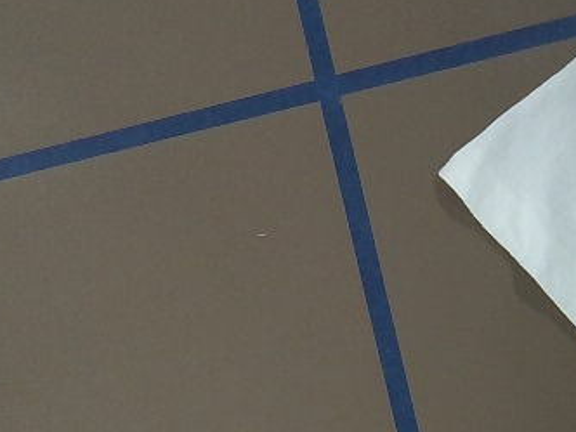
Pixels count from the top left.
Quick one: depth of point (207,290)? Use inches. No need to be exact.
That's 15 in.

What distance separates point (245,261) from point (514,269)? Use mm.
roughly 124 mm

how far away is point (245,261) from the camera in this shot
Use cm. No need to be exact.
38 cm.

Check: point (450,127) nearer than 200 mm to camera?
no

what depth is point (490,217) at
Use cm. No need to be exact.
About 37 cm from the camera.

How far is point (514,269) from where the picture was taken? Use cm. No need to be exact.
It's roughly 37 cm from the lens.

